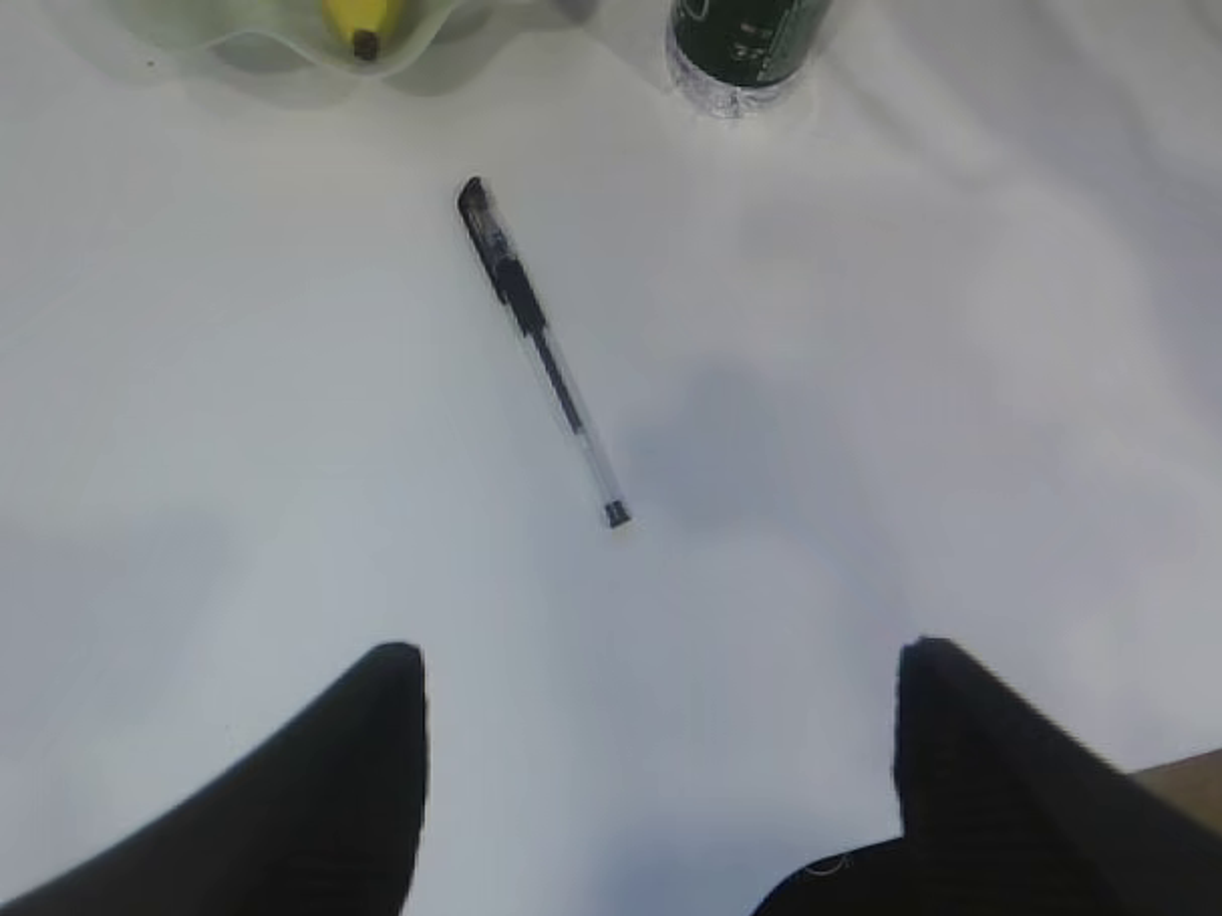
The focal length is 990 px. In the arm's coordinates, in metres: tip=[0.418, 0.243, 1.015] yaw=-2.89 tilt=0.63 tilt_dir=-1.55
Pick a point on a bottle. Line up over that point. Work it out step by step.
Bottle: at (735, 51)
Going straight down, the gripper lands at: (538, 701)
Offset right in the image ≈ 0.063 m
Offset up in the image ≈ 0.243 m
Image right, in the arm's axes = (cos(yaw), sin(yaw)) = (cos(-2.89), sin(-2.89)) = (-0.969, -0.249)
Image up, in the arm's axes = (-sin(yaw), cos(yaw)) = (0.249, -0.969)
Move = offset right × image right + offset up × image up = 0.063 × (-0.969, -0.249) + 0.243 × (0.249, -0.969) = (-0.001, -0.251) m
New position = tip + move = (0.418, 0.243) + (-0.001, -0.251) = (0.417, -0.008) m
Distance to move = √((-0.001)² + (-0.251)²) = 0.251 m
Lined up before the move (within 0.02 m)? 0.251 ≥ 0.02, so no
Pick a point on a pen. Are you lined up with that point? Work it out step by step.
Pen: at (504, 266)
Going straight down, the gripper lands at: (538, 701)
Offset right in the image ≈ -0.020 m
Offset up in the image ≈ 0.165 m
Image right, in the arm's axes = (cos(yaw), sin(yaw)) = (cos(-2.89), sin(-2.89)) = (-0.969, -0.249)
Image up, in the arm's axes = (-sin(yaw), cos(yaw)) = (0.249, -0.969)
Move = offset right × image right + offset up × image up = -0.020 × (-0.969, -0.249) + 0.165 × (0.249, -0.969) = (0.060, -0.155) m
New position = tip + move = (0.418, 0.243) + (0.060, -0.155) = (0.478, 0.088) m
Distance to move = √(0.060² + (-0.155)²) = 0.166 m
Lined up (within 0.02 m)? 0.166 ≥ 0.02, so no
